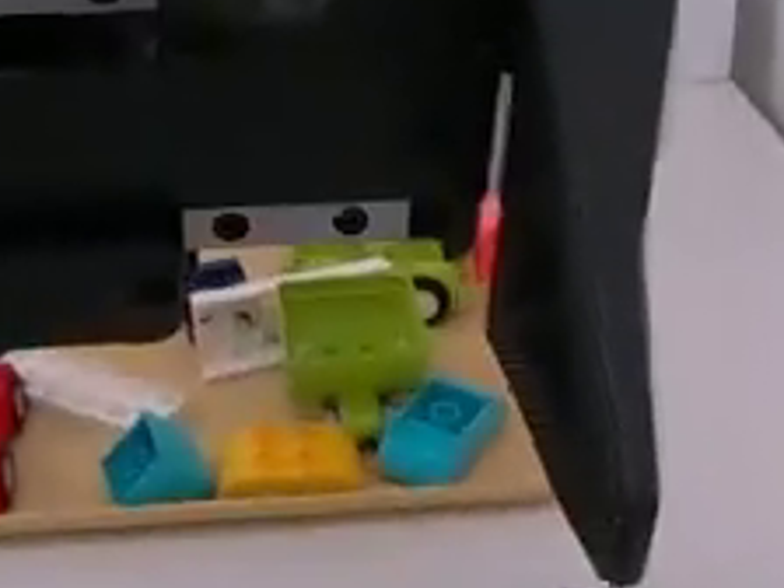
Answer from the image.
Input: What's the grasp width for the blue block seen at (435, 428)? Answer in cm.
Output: 3.9 centimetres
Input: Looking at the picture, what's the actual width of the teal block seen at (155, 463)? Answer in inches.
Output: 1.7 inches
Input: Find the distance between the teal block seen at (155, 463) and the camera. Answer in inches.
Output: 22.1 inches
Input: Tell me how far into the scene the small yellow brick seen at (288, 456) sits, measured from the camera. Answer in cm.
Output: 57.0 centimetres
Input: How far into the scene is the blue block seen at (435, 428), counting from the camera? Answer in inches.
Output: 22.9 inches
